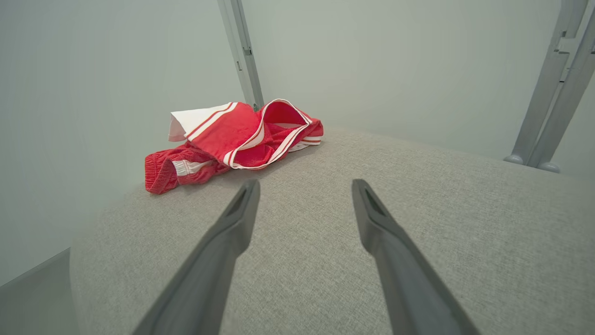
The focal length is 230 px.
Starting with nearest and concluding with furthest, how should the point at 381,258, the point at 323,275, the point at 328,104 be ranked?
the point at 381,258
the point at 323,275
the point at 328,104

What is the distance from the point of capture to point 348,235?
0.764 feet

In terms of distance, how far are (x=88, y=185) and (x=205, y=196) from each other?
61.8 centimetres

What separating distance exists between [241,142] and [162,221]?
0.154m

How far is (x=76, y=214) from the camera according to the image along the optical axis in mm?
686

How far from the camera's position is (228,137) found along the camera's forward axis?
13.67 inches

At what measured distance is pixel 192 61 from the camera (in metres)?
0.812

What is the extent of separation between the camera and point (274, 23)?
2.721 ft

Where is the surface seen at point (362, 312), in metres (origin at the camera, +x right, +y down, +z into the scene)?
(0.050, 0.111, 0.173)

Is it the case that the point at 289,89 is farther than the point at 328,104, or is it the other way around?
the point at 289,89

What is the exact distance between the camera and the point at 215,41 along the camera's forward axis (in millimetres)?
854

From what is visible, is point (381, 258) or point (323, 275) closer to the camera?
point (381, 258)

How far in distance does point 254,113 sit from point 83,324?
0.340 meters

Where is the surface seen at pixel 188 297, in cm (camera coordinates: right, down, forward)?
(-2.7, 3.3, 5.7)

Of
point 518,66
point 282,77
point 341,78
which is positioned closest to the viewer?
point 518,66

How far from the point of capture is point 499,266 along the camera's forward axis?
0.595 feet

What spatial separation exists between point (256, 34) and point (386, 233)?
1029 mm

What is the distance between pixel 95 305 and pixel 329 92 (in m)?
0.786

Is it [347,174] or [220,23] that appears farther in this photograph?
[220,23]

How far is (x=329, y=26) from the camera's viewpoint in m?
0.696

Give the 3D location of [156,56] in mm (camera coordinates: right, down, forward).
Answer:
(-451, -357, 727)

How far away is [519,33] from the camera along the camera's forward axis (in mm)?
424

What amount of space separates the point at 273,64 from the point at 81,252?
2.812 ft
